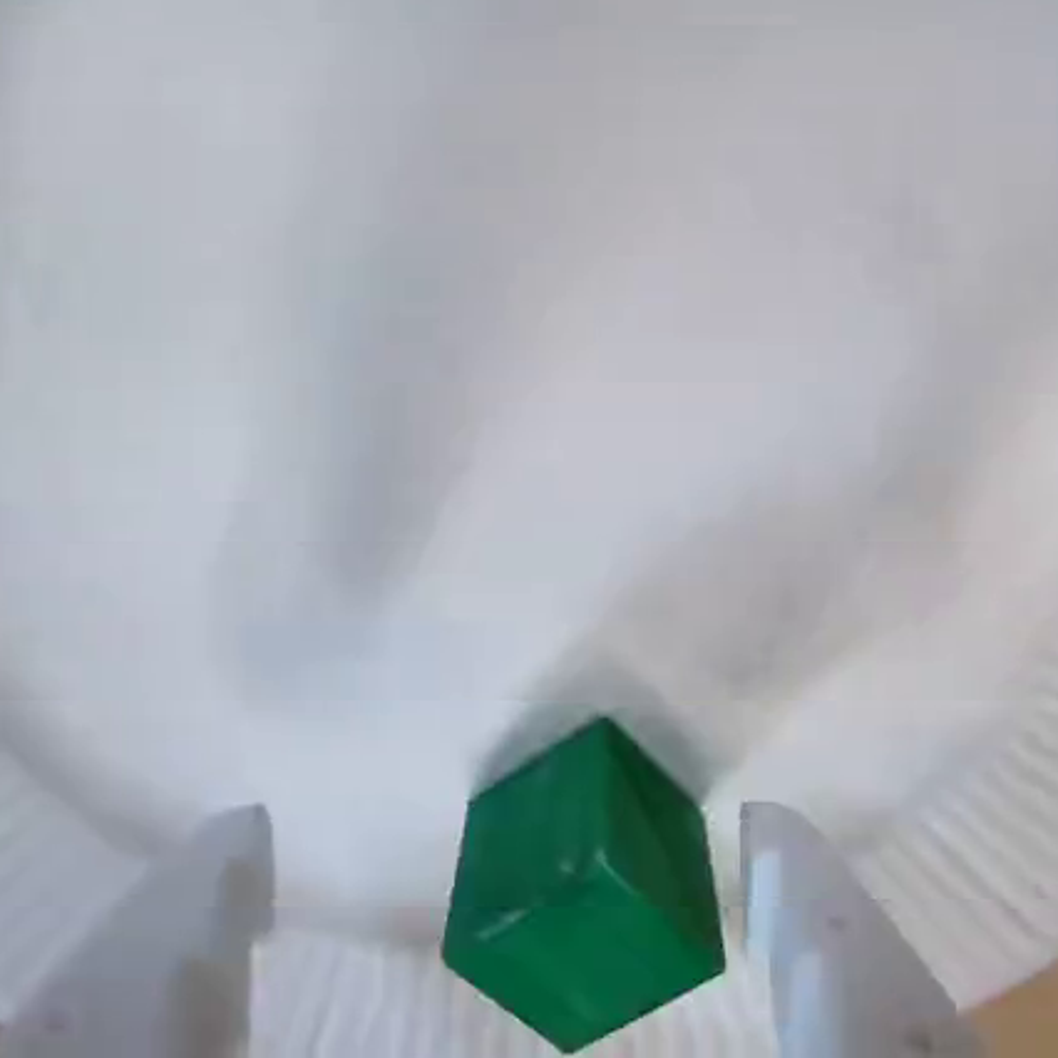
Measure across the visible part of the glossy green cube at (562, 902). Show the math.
True size ≈ 3.7 cm
Endpoints: (451, 969), (703, 820)
Size in the image = sqrt((703 - 451)^2 + (969 - 820)^2) = 293 px
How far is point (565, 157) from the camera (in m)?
0.085
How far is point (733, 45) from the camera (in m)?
0.082
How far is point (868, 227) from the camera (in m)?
0.090
